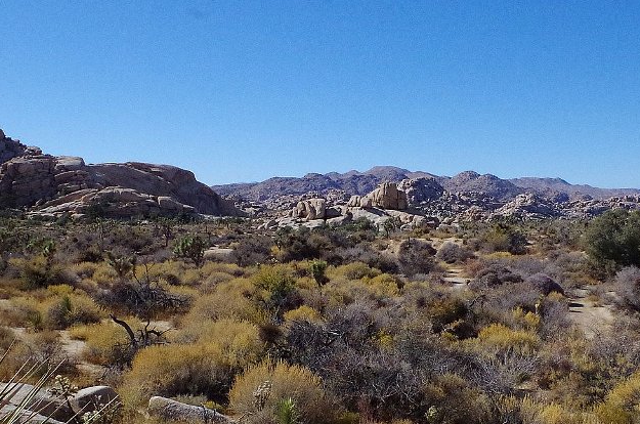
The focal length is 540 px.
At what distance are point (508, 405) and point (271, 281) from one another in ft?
26.4

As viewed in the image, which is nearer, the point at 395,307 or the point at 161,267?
the point at 395,307

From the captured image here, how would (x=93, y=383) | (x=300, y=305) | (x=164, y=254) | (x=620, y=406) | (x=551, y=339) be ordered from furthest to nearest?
1. (x=164, y=254)
2. (x=300, y=305)
3. (x=551, y=339)
4. (x=93, y=383)
5. (x=620, y=406)

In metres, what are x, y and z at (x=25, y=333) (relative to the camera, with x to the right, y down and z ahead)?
(-6.15, 2.58, 12.01)

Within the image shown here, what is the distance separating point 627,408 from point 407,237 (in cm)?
2960

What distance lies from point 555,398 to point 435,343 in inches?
96.9

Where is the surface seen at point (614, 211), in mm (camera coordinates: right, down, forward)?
(12820, -13, 22288)

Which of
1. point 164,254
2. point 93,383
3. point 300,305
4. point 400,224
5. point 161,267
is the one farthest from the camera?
point 400,224

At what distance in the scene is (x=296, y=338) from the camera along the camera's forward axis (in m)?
10.1

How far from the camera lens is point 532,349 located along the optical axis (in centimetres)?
1029

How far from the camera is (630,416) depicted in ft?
23.0

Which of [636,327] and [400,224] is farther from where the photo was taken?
[400,224]

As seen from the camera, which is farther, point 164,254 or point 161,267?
point 164,254

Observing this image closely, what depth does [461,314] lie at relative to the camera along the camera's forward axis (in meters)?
12.8

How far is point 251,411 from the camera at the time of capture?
7.58 metres

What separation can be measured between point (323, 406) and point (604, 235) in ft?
55.7

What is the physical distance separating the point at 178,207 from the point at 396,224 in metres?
38.1

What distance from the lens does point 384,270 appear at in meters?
21.2

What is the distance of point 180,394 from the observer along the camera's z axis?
28.4 feet

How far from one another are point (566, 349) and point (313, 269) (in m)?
8.76

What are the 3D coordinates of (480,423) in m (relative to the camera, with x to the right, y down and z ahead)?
(2.32, 3.05, 7.48)

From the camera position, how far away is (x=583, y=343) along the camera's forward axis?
34.7ft

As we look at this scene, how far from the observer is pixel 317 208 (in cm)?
6493
